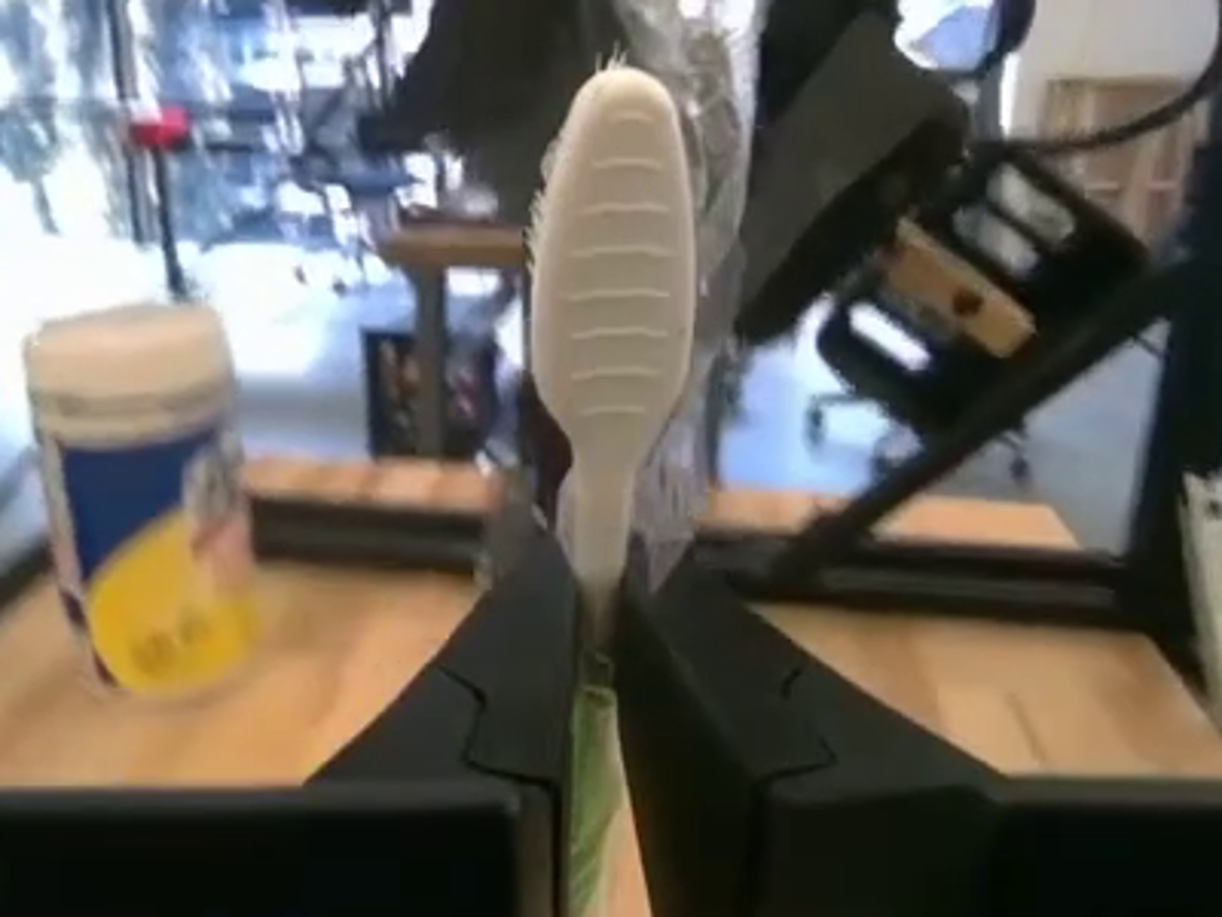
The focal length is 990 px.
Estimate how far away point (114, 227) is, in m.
4.81
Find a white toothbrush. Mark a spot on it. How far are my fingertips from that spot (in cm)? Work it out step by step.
Where the fingertips would meet: at (596, 564), depth ≈ 11.0 cm
White toothbrush: at (615, 203), depth ≈ 8.7 cm
Ahead = object depth - fingertip depth = 8.7 - 11.0 = -2.3 cm
Right of the fingertips ≈ 0.0 cm
Down from the fingertips ≈ -3.6 cm
Distance = √(ahead² + right² + down²) = √((-2.3)² + 0.0² + (-3.6)²) = 4.3 cm
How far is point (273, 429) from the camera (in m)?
3.15
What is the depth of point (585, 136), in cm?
8.6
